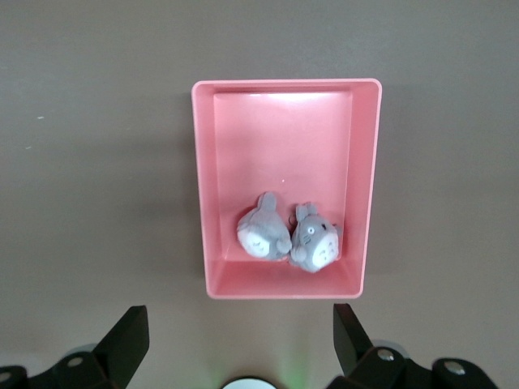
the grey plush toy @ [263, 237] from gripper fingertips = 32 cm
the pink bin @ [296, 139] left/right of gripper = right
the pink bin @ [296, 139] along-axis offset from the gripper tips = 36 cm
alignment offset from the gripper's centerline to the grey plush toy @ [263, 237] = right 2 cm, down 4 cm
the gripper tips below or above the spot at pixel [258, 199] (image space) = below
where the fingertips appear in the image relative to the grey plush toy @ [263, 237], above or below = below
